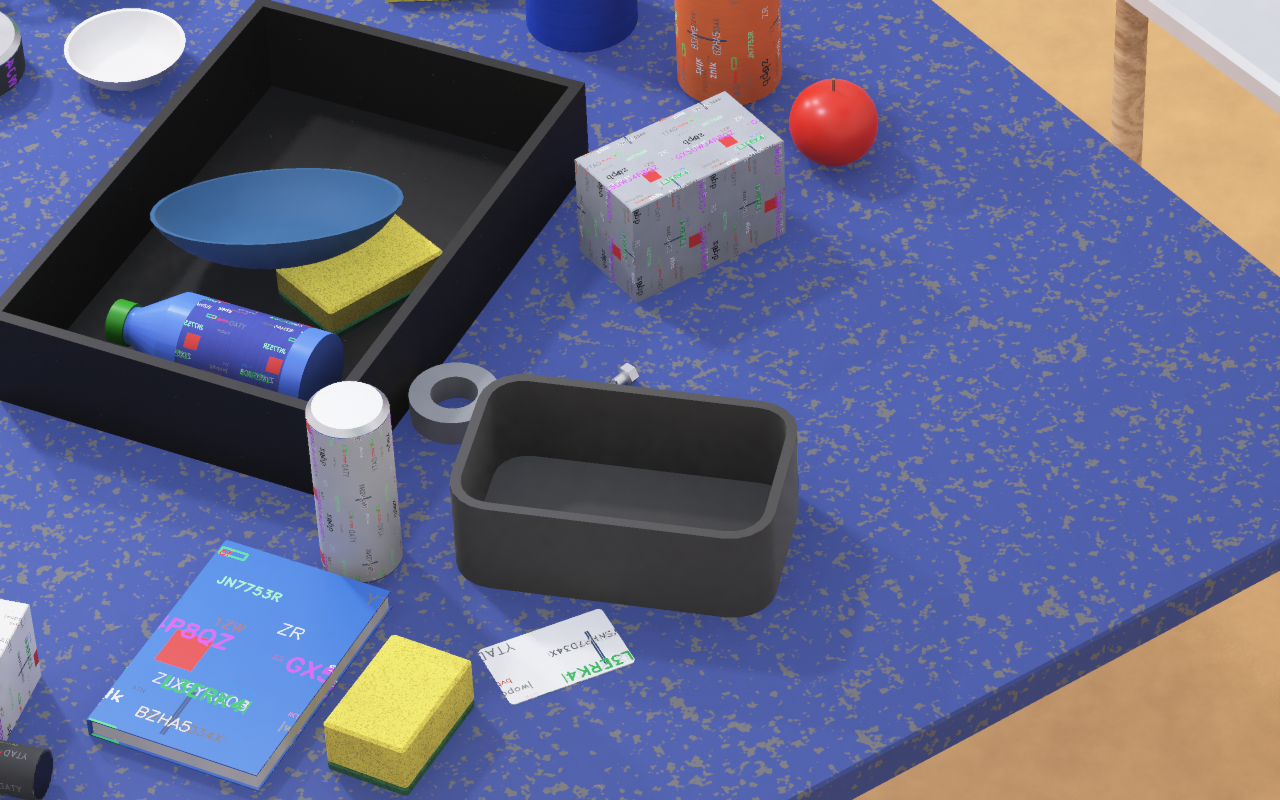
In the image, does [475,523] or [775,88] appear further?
[775,88]

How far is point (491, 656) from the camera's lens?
297.1 cm

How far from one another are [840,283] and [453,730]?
0.494 meters

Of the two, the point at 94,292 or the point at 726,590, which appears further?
the point at 94,292

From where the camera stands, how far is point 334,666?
116.12 inches

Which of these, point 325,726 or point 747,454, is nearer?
point 325,726

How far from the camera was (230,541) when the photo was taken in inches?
119.61

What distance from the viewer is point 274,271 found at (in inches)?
128.24

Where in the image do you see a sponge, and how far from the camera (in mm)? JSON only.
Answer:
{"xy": [359, 279], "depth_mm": 3207}

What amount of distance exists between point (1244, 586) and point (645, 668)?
0.396 metres

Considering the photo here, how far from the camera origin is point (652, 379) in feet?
10.381

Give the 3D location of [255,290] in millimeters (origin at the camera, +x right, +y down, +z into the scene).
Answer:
(-265, -75, 3243)

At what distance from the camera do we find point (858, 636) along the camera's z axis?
117.09 inches

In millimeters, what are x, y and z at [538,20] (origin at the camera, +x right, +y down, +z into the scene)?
(-74, -277, 3433)

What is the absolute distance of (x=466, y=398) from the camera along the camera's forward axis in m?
3.155

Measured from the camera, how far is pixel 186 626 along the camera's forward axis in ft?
9.780

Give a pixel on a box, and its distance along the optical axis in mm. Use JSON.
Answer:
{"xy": [680, 196], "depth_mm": 3188}

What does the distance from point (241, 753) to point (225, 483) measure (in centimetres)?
26.4

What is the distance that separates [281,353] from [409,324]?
0.285ft
